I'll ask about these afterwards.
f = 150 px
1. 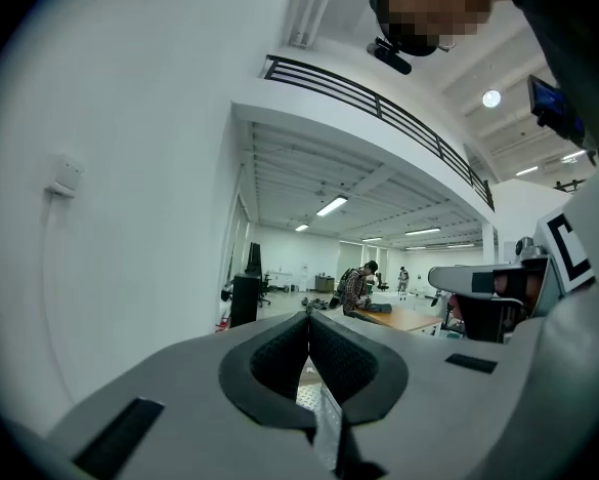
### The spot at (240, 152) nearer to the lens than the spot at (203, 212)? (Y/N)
N

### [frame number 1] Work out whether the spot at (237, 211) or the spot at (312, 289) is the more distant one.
The spot at (312, 289) is deeper.

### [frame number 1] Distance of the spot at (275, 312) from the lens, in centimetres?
The depth is 365 centimeters.

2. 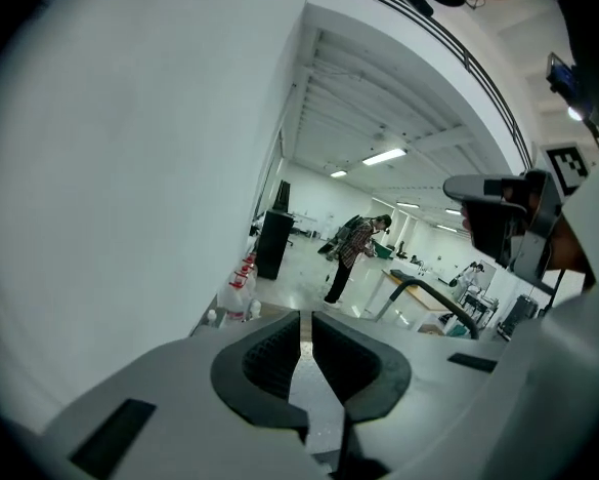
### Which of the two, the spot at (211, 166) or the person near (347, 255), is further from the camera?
I think the person near (347, 255).

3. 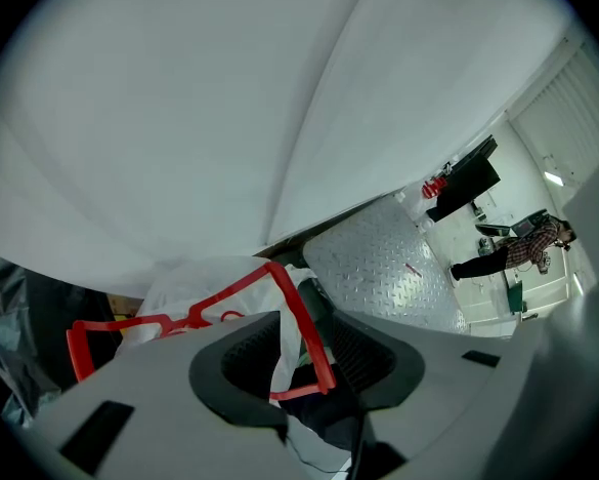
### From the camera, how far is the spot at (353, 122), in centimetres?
Looks like 20 centimeters.

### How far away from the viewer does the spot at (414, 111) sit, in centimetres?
About 23 centimeters.

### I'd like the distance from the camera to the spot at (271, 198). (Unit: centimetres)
That's 28 centimeters.

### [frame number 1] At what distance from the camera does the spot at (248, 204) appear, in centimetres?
383 centimeters or so.

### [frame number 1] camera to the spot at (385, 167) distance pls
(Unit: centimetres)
Maybe 186 centimeters.

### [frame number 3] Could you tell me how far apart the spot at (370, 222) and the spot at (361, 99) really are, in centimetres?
That's roughly 51 centimeters.

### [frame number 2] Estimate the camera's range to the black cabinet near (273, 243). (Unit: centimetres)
Around 224 centimeters.

